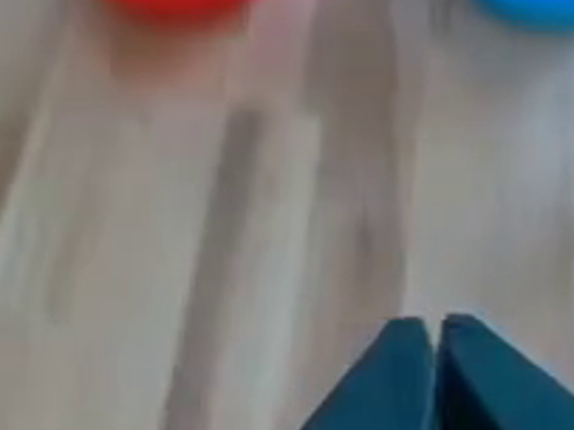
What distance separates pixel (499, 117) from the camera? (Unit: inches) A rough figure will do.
Roughly 16 inches.
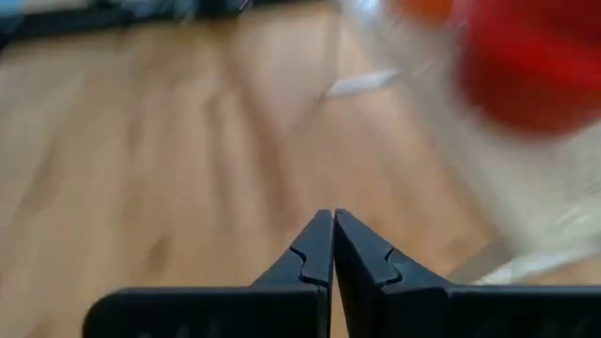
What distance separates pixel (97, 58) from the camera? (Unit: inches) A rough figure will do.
Roughly 20 inches.
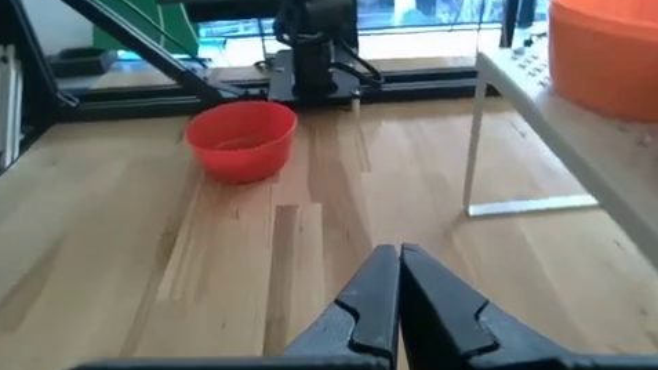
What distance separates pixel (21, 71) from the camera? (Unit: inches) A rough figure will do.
Roughly 23 inches.
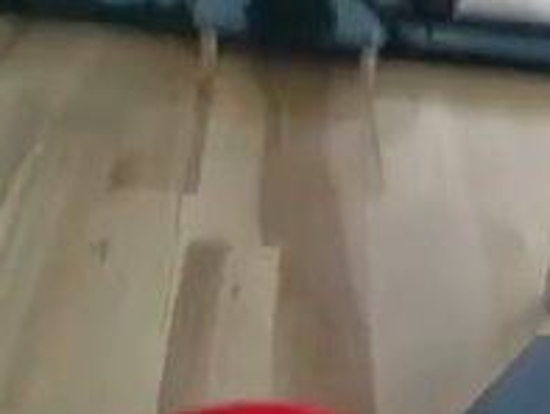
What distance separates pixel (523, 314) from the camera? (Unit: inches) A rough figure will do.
Roughly 17 inches.
